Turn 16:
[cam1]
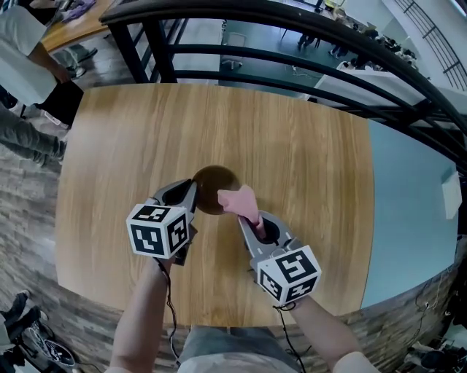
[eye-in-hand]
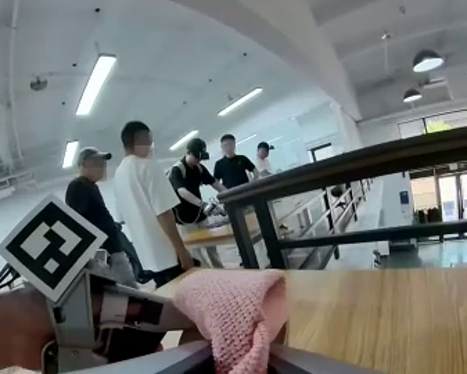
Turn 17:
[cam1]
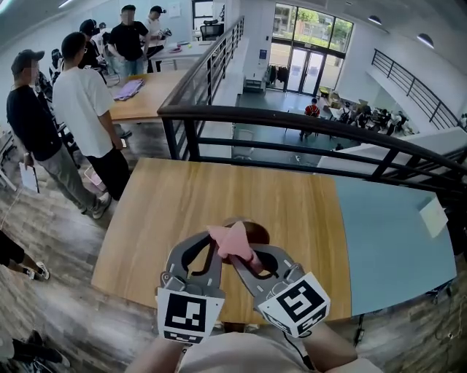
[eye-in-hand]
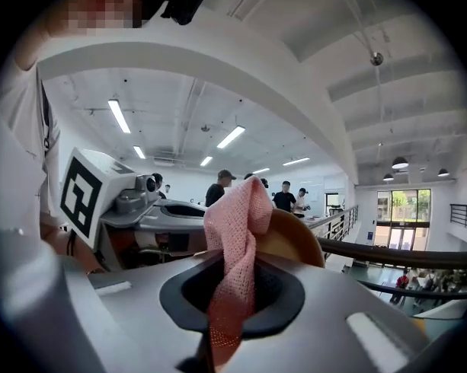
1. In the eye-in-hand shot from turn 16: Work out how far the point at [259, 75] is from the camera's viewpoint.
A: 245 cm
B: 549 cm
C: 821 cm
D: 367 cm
B
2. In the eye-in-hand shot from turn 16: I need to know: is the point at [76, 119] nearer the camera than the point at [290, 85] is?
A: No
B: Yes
B
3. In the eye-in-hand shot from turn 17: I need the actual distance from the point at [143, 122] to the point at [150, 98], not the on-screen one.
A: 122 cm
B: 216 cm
A
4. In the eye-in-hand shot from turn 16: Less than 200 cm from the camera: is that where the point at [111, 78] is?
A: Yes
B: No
B
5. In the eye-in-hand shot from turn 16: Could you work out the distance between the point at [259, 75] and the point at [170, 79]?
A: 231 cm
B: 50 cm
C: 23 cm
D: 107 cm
A
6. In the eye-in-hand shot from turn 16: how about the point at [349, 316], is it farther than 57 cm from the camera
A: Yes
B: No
B
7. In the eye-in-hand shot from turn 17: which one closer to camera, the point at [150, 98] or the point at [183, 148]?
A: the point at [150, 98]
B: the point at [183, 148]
A
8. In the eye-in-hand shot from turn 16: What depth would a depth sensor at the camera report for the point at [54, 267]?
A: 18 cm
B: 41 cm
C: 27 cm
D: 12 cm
D
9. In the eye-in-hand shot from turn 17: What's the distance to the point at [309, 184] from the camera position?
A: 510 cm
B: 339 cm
A
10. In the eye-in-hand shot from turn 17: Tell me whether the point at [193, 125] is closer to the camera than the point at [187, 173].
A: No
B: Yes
B
